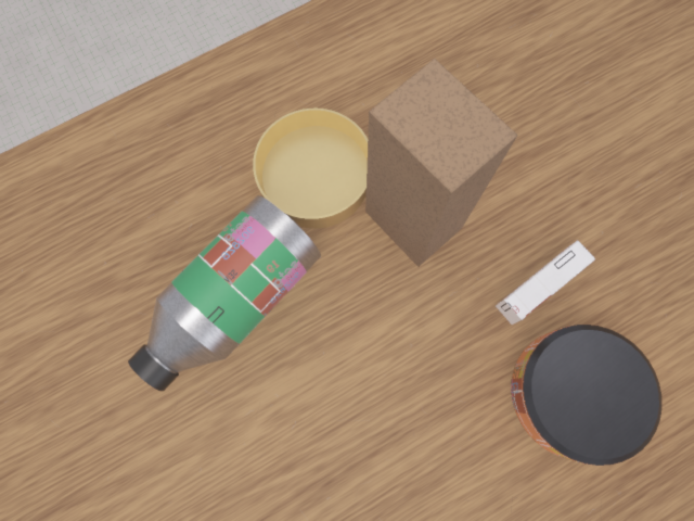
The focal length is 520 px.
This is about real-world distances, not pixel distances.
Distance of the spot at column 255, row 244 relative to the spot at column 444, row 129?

5 in

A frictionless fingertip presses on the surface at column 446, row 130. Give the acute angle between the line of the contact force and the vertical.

0 degrees

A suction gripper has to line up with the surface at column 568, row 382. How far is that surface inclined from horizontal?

0 degrees

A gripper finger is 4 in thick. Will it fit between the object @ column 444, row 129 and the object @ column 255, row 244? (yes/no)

no

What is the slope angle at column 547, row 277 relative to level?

0 degrees

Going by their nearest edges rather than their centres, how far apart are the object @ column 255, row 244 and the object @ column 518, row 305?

5 in

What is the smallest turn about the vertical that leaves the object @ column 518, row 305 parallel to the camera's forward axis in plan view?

57 degrees

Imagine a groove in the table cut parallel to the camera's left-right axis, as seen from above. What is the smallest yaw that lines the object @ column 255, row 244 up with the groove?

48 degrees

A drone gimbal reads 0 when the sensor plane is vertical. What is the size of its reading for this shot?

75 degrees

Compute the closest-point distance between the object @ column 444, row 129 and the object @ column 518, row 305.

2 in

